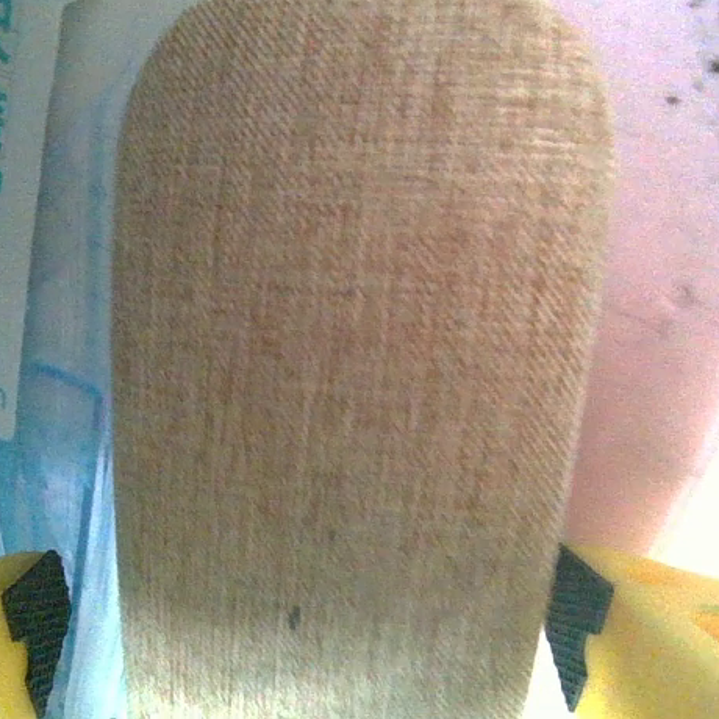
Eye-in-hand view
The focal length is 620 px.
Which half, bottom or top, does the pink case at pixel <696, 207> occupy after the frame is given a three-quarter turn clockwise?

top

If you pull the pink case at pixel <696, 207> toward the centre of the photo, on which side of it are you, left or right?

left

